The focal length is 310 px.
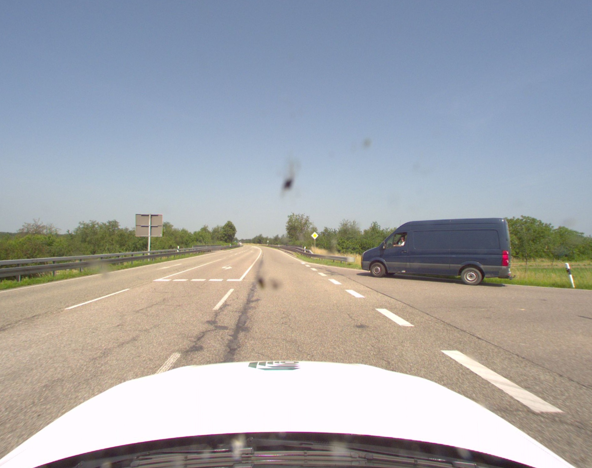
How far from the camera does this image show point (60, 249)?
63070mm

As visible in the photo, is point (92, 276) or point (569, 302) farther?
point (92, 276)

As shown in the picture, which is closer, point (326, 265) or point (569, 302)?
point (569, 302)

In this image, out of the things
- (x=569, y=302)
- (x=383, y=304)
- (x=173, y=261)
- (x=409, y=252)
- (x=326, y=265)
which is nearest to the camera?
(x=383, y=304)

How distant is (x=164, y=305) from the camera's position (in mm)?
6882

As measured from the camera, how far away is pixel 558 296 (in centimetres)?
952

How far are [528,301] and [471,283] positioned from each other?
3.71 m

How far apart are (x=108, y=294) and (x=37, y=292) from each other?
229 cm

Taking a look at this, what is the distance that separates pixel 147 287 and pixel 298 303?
5.30 metres

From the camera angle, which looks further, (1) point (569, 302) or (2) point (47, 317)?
(1) point (569, 302)

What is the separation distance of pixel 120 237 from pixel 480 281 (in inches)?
3116

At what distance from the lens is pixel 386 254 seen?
14.4 metres

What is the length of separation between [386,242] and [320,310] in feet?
28.1

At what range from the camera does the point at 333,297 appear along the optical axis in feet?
27.4

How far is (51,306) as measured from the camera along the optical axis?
21.7ft

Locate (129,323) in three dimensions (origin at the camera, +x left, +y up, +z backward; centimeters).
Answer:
(307, -162, -539)

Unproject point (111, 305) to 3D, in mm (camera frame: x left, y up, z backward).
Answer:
(4338, -1643, -6832)

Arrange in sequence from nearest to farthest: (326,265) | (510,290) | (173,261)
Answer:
(510,290)
(326,265)
(173,261)

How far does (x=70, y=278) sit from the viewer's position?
39.6ft

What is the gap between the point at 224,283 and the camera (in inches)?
419

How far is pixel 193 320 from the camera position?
5.74 metres

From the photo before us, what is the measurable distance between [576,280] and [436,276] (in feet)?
16.7

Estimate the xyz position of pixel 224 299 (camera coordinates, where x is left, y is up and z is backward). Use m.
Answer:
(1.90, -1.68, -7.87)
